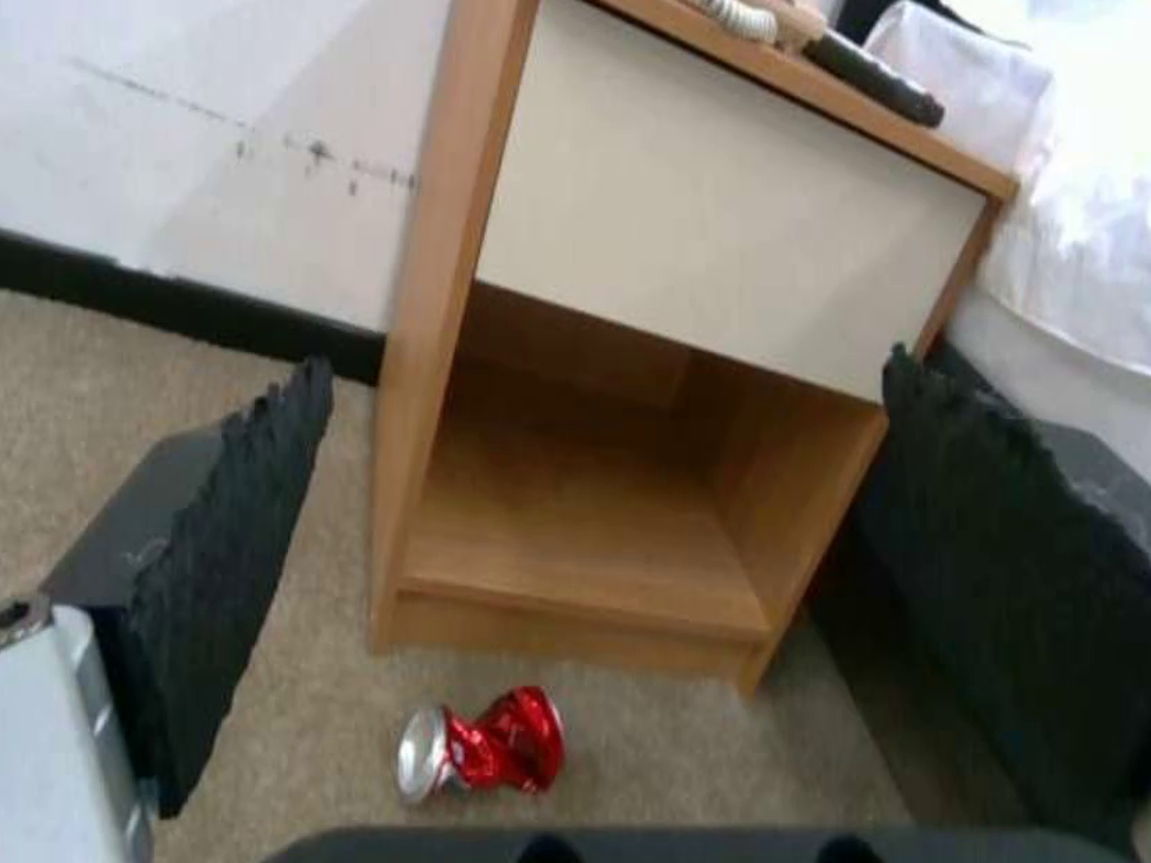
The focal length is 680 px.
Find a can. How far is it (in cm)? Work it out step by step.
Pixel: (487, 745)
Opposite edges: (396, 752), (563, 736)
Size in pixels = √((563 - 396)² + (752 - 736)²) = 168 px
Physical size ≈ 13.0 cm
Depth = focal length · physical size / size in pixels = 680 · 13.0 / 168 = 52.6 cm
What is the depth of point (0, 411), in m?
0.611
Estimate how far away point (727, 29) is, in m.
0.403
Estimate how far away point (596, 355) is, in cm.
86.1
